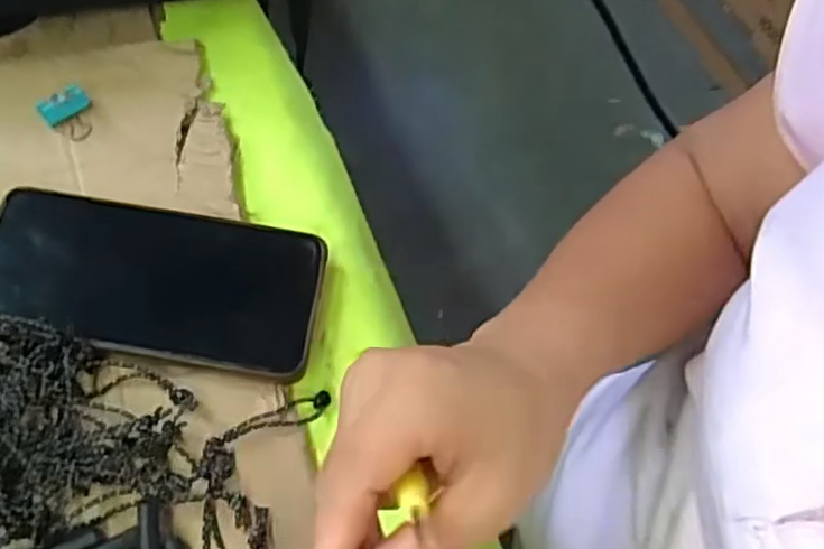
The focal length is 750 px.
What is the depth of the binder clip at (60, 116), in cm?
40.9
